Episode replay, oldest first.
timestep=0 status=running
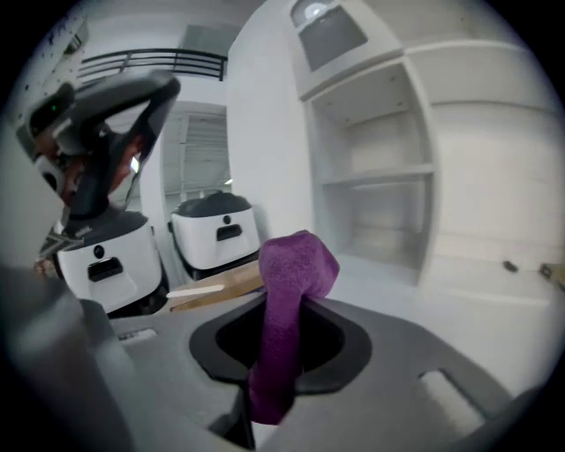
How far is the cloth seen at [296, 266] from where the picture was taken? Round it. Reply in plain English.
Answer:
That's 10cm.
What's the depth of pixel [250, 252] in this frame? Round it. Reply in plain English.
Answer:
Approximately 85cm.
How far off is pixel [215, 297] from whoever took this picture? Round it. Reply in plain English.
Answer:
Depth: 44cm.
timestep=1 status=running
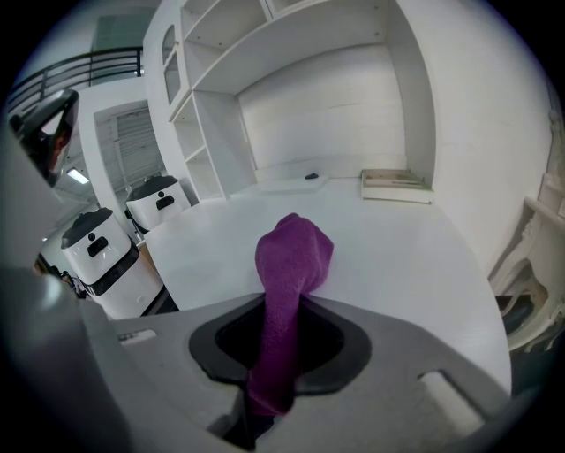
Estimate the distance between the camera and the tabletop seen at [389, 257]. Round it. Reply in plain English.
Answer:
Roughly 13cm.
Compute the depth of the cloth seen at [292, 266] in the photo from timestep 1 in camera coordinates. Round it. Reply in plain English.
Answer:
The cloth seen at [292, 266] in the photo from timestep 1 sits about 10cm away.
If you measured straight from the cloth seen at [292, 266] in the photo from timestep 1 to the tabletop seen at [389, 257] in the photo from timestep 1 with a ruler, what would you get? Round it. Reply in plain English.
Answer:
Straight line: 12cm.
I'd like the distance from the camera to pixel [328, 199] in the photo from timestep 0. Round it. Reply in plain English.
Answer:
Roughly 36cm from the viewpoint.
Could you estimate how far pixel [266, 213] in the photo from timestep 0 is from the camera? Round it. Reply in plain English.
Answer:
Estimated at 102cm.
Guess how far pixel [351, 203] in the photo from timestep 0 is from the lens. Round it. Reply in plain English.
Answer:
Maybe 48cm.
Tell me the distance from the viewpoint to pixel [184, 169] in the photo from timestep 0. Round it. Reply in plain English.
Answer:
The camera is 307cm from pixel [184, 169] in the photo from timestep 0.
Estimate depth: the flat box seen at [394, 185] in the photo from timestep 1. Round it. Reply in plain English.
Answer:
Approximately 23cm.
